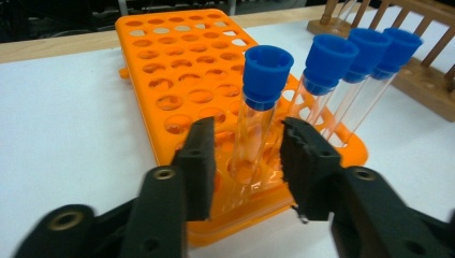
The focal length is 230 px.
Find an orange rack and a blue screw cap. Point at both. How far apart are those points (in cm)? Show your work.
Orange rack: at (185, 46), depth ≈ 21.6 cm
Blue screw cap: at (371, 42), depth ≈ 9.6 cm
Gap across the image ≈ 10.7 cm
Depth gap = 21.6 - 9.6 = 12.0 cm
Distance = √(gap across the image² + depth gap²) = √(10.7² + 12.0²) = 16.1 cm
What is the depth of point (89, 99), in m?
0.23
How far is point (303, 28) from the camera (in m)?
0.39
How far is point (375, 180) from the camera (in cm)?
6.4
